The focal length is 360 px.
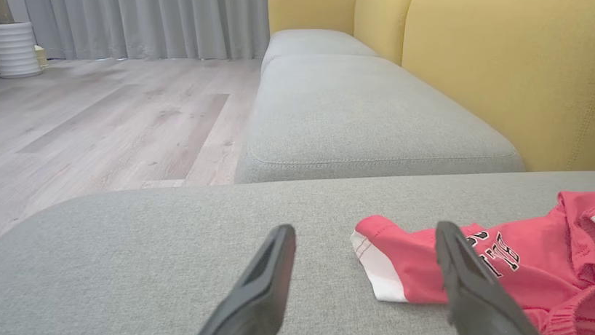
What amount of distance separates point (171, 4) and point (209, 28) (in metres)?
0.374

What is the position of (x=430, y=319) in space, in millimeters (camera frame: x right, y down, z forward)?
(96, 111, 237)

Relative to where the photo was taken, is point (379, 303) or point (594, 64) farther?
point (594, 64)

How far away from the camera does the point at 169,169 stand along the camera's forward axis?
56.70 inches

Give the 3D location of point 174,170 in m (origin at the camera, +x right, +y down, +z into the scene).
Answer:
(-0.455, 0.014, 1.440)

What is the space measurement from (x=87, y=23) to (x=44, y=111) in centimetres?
190.4

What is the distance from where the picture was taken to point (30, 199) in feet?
4.148

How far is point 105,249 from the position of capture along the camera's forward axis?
355 mm

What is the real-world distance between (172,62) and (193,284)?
359.4cm

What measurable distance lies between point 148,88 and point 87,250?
8.189ft

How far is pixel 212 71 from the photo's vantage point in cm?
321.8

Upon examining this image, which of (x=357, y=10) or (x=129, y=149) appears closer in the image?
(x=129, y=149)

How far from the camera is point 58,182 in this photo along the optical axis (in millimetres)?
1373

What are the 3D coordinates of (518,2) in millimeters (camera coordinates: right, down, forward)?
(498, -378, 756)

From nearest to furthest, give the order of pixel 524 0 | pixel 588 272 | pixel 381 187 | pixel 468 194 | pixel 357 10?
1. pixel 588 272
2. pixel 468 194
3. pixel 381 187
4. pixel 524 0
5. pixel 357 10

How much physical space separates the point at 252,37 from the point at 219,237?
3.674 meters

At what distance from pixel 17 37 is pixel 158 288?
3454 millimetres

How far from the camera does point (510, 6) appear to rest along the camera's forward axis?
0.785 m

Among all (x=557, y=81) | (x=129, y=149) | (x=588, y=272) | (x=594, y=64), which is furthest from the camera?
(x=129, y=149)

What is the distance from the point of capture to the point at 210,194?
1.478 feet

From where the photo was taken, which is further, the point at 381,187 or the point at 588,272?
the point at 381,187

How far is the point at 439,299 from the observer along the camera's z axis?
0.237 metres

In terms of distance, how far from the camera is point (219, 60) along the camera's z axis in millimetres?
3707
